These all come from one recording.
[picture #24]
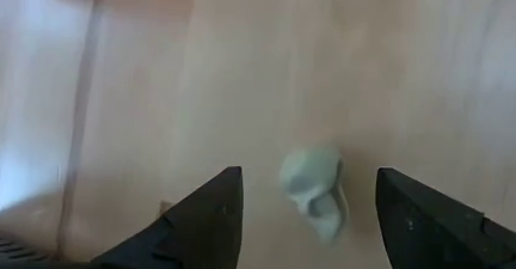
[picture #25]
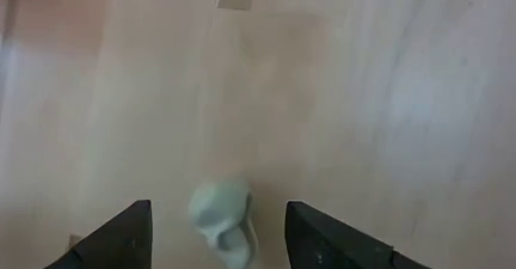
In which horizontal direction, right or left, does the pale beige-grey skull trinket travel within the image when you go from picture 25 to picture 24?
Right.
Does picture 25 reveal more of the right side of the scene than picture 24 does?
Yes.
